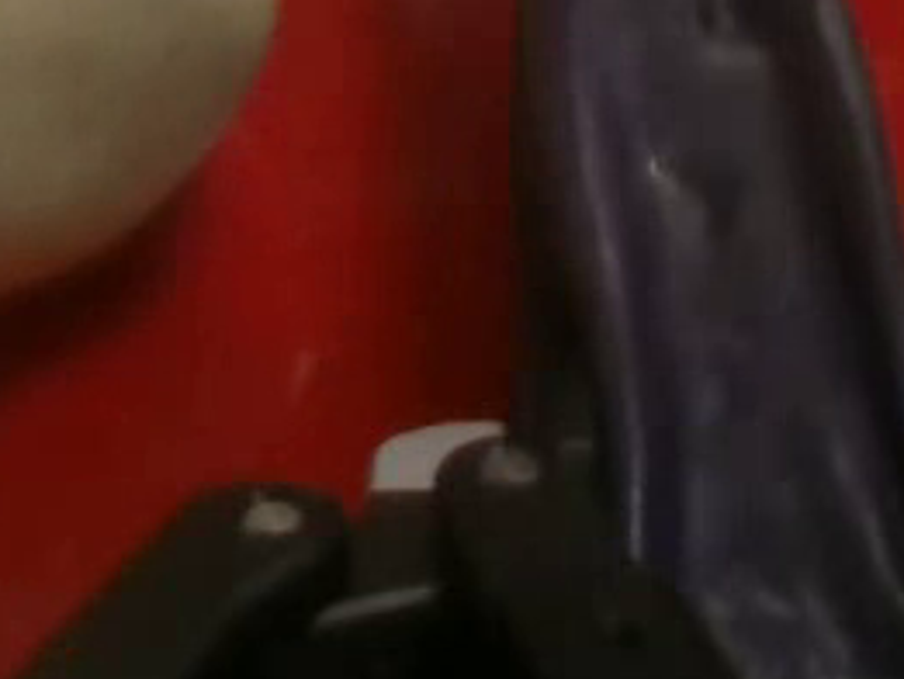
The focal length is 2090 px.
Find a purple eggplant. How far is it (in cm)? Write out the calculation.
Position in the image: (711, 213)
Edge pixels: (518, 103), (854, 34)
Size in pixels = √((854 - 518)² + (103 - 34)²) = 343 px
Real size ≈ 2.9 cm
Depth = focal length × real size / size in pixels = 2090 × 2.9 / 343 = 17.7 cm
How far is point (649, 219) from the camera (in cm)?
17.1
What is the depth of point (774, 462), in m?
0.162
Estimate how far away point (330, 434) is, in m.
0.231
